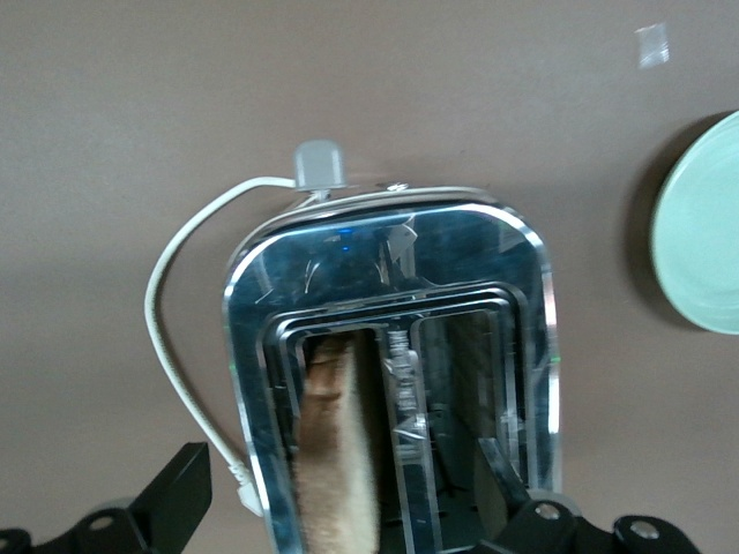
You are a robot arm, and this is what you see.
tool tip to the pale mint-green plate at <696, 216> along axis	228 mm
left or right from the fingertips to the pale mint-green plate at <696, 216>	Right
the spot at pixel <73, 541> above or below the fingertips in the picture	Below
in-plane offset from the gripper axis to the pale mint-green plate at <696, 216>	Right 289 mm / up 99 mm
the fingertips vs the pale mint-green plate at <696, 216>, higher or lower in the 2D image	Lower
